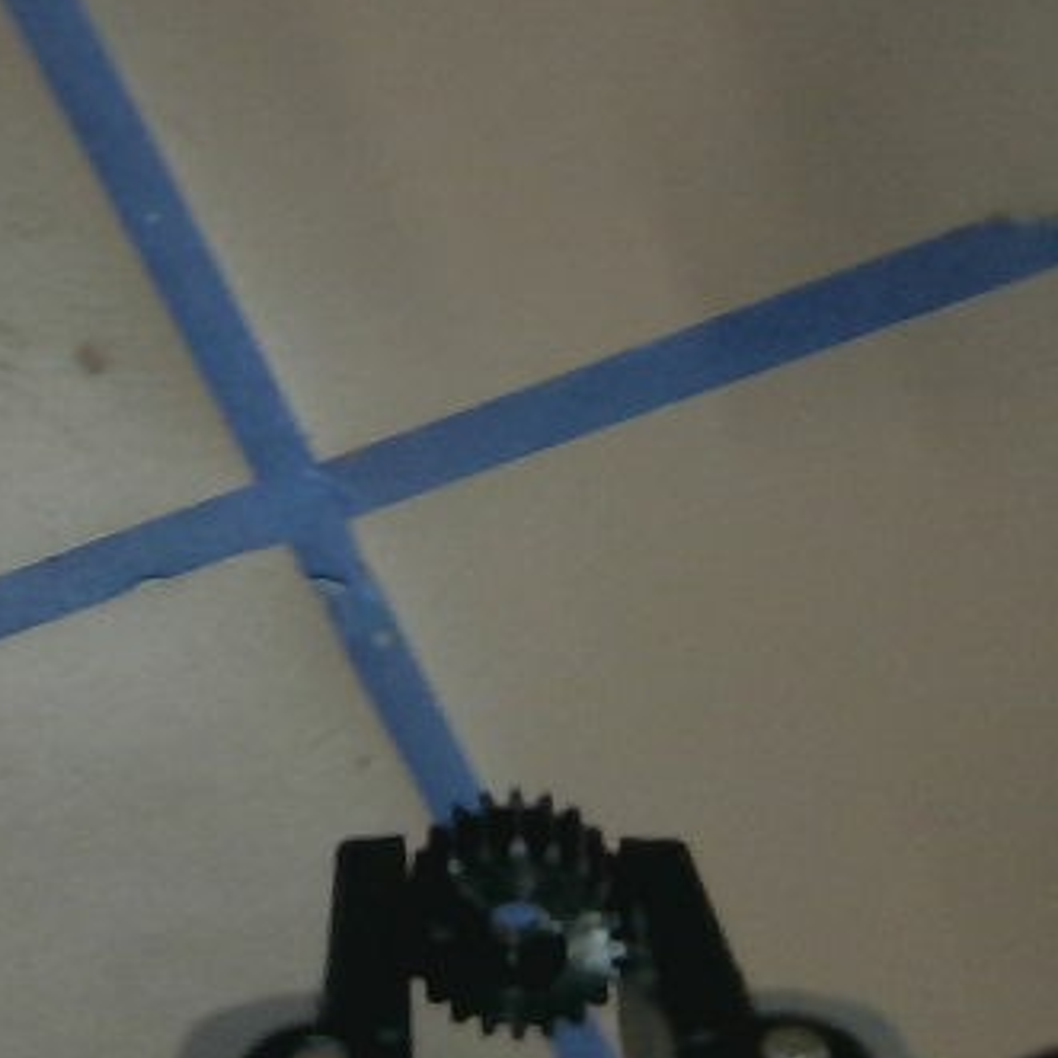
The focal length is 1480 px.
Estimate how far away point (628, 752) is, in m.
0.233
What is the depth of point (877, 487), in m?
0.213
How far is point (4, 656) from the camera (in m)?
0.236
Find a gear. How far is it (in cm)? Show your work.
Location: (519, 947)
Endpoints: (503, 804), (528, 1027)
Size in pixels = √((528 − 503)² + (1027 − 804)²) = 224 px
Physical size ≈ 2.1 cm
Distance = focal length × physical size ÷ size in pixels = 1480 × 2.1 ÷ 224 = 13.9 cm
